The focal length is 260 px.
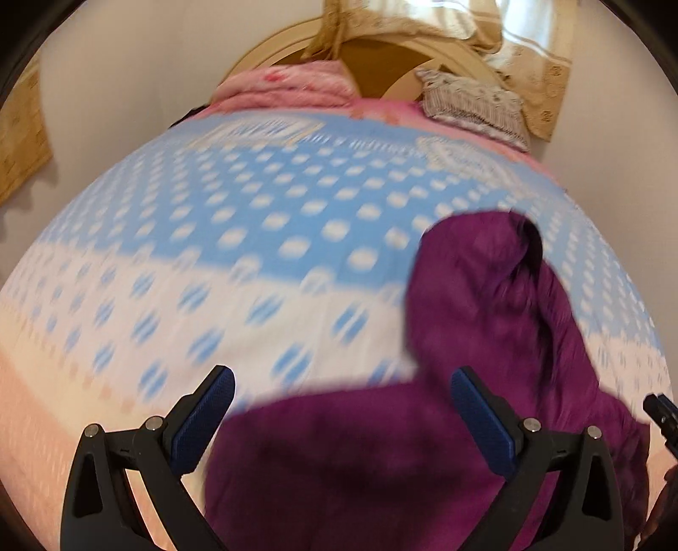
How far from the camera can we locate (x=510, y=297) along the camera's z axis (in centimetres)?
22.0

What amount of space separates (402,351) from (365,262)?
0.105m

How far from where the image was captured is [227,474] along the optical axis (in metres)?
0.114

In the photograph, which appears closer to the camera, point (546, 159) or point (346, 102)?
point (346, 102)

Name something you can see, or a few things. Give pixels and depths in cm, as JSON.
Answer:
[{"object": "dotted bedspread", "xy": [254, 237], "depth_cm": 27.9}]

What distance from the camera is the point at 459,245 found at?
243mm

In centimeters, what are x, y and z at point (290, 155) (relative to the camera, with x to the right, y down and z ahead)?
(-9.9, -26.3, 44.9)

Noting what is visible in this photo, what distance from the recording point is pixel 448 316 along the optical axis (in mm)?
196

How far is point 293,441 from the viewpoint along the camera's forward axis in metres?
0.135

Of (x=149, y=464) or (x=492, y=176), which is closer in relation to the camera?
(x=149, y=464)

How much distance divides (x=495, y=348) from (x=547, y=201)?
0.614m

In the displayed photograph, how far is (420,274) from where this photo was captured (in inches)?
8.77

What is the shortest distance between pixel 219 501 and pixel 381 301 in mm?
205

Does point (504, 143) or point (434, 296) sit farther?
point (504, 143)

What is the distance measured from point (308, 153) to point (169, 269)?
35.7cm

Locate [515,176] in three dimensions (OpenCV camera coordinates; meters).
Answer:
(0.496, -0.332, 0.575)

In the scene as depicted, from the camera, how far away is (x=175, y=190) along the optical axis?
0.350 m

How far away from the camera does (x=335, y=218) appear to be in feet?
1.040
